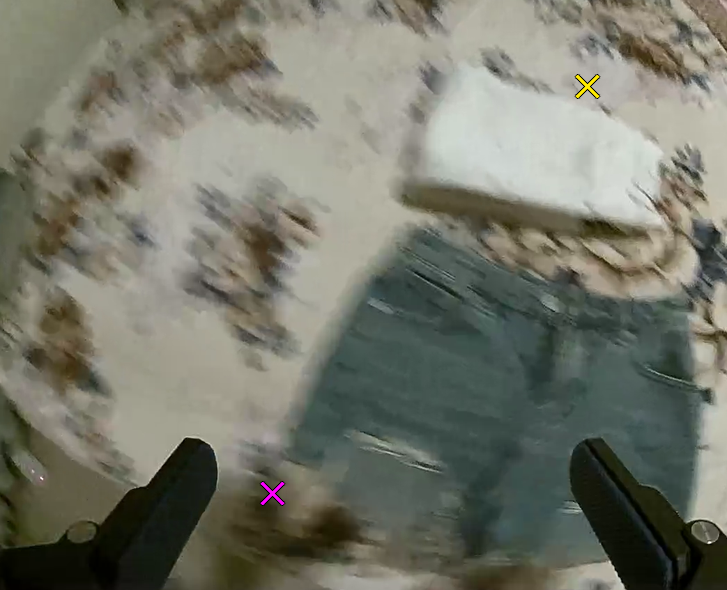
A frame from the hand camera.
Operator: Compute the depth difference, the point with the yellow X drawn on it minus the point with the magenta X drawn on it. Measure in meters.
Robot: 0.116
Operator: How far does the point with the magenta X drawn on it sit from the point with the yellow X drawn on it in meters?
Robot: 0.740
